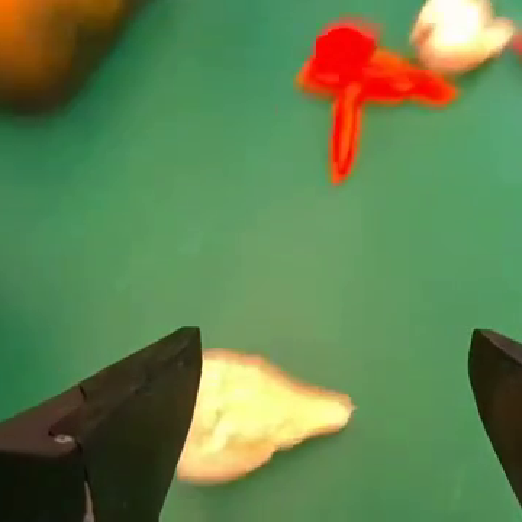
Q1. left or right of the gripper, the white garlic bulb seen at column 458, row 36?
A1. right

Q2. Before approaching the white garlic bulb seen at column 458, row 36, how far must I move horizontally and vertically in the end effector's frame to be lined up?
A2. right: 7.8 centimetres; up: 8.6 centimetres

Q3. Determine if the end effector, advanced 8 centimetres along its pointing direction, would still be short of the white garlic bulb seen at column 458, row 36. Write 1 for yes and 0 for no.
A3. 1

